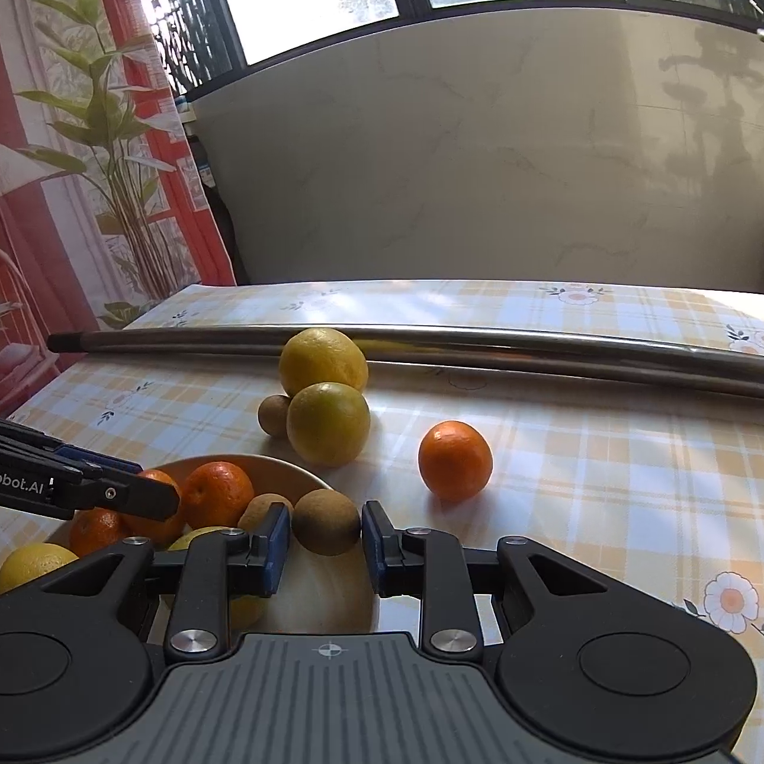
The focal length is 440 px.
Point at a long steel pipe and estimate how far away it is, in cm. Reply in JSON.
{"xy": [557, 353], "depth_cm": 25.2}
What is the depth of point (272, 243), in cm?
170.5
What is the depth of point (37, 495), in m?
0.127
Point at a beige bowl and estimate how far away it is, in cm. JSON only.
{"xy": [323, 594], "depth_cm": 17.7}
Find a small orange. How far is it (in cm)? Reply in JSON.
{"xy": [455, 458], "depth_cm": 19.8}
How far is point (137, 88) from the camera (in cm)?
77.7
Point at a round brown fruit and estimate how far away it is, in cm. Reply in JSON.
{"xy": [326, 525], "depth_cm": 12.6}
